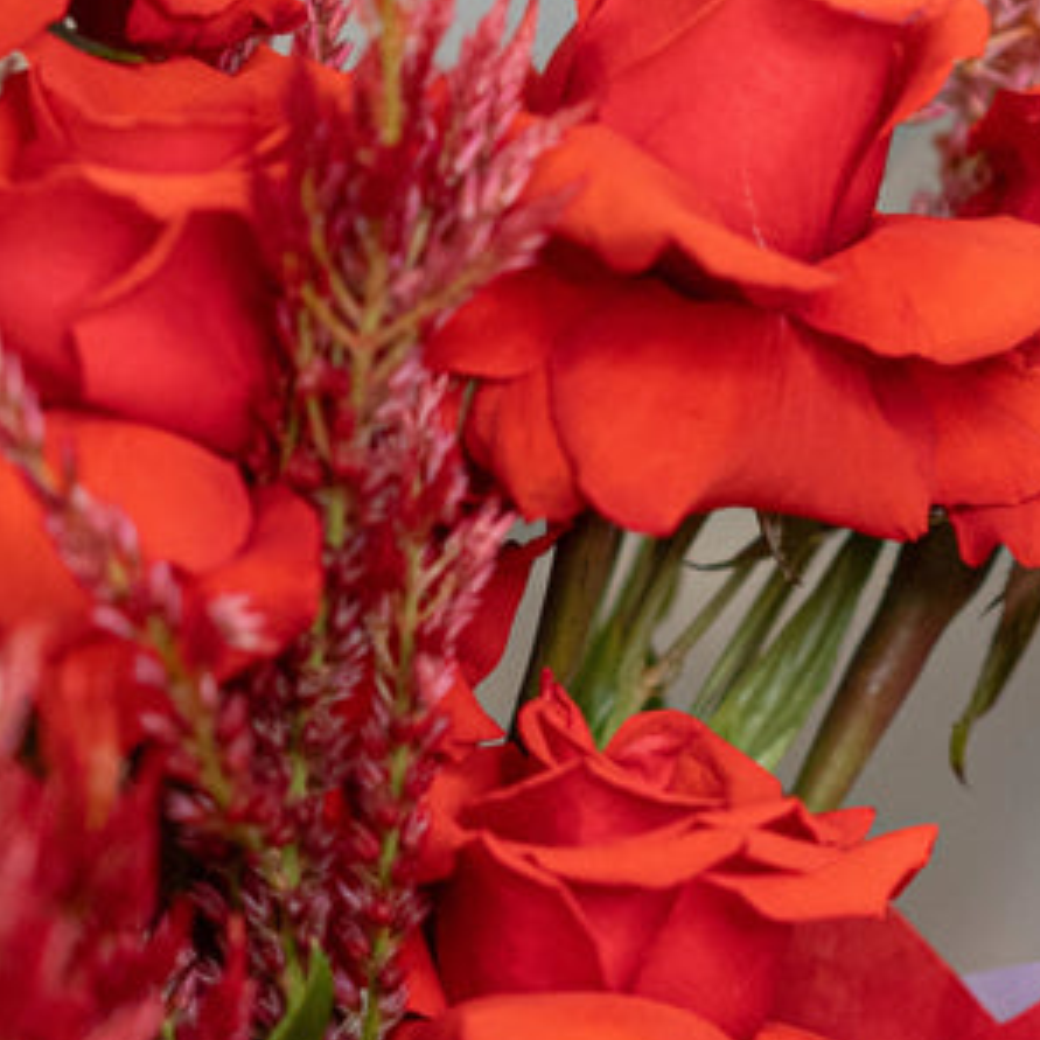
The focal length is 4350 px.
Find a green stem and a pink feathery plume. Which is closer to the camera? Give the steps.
Green stem: at (887, 663), depth ≈ 63.1 cm
Pink feathery plume: at (386, 400), depth ≈ 48.7 cm
Depths: 48.7 < 63.1
Answer: pink feathery plume
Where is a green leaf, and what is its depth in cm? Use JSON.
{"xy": [1003, 653], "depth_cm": 63.1}
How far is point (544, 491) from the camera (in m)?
0.543
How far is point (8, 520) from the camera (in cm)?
49.7
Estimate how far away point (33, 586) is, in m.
0.497
